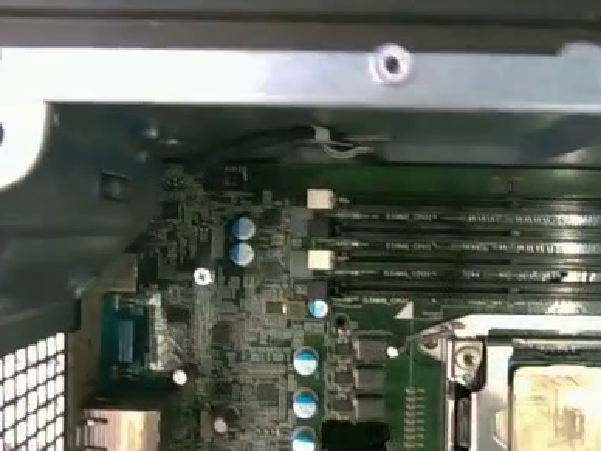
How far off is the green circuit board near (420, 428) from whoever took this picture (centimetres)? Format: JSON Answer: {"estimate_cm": 22.1}
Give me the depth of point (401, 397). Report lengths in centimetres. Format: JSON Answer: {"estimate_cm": 22.1}
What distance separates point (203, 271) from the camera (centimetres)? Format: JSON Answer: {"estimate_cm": 22.0}
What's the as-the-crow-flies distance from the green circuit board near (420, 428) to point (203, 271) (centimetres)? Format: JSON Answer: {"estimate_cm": 9.6}
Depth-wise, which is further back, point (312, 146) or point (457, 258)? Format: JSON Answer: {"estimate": "point (457, 258)"}
